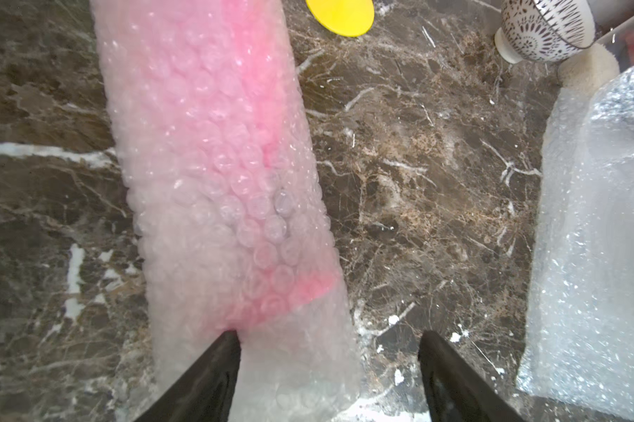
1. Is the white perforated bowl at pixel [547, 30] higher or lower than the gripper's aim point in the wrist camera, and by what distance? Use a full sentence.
In the wrist camera image, the vertical offset of the white perforated bowl from the gripper's pointing line is 13.3cm up.
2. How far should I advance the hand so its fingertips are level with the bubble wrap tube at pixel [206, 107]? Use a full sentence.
Moving straight along its axis, the tool tip reaches the level of the bubble wrap tube at pixel [206, 107] after 6.3cm.
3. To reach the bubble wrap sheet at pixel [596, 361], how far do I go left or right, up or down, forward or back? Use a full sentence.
For the jaws to reach the bubble wrap sheet at pixel [596, 361], they need to travel 26.5cm right, 14.2cm down and 8.3cm forward.
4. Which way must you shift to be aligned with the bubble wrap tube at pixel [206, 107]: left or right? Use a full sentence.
The side of the gripper that the bubble wrap tube at pixel [206, 107] is on is the left.
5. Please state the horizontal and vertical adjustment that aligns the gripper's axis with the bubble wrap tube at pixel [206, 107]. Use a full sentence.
To center the bubble wrap tube at pixel [206, 107] on the tool axis, the gripper moves 6.0cm left and 7.8cm up.
